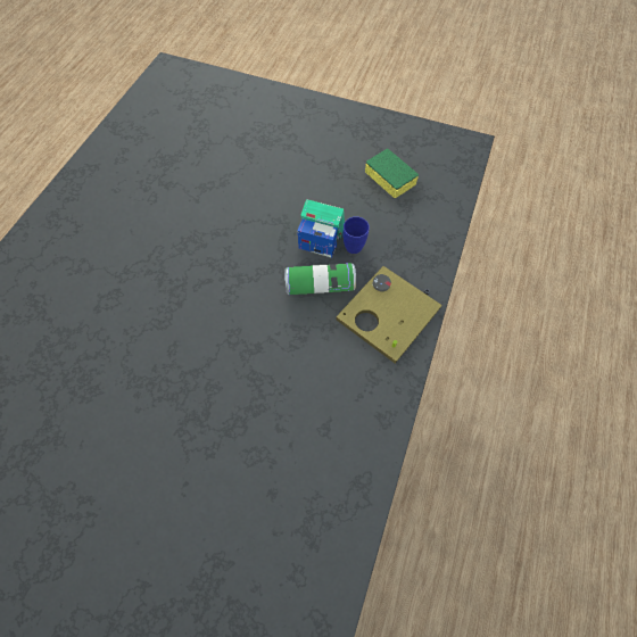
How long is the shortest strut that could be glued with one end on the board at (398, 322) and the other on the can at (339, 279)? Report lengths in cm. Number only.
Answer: 1
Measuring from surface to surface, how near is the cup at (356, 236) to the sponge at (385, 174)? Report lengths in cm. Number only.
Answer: 14
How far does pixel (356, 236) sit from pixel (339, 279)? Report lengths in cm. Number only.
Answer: 14
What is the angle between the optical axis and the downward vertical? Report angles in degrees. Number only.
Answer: 27
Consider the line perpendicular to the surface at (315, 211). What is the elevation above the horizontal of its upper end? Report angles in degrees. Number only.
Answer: 73
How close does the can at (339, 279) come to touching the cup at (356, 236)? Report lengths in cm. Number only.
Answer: 4
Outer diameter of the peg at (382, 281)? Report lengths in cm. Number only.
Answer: 4
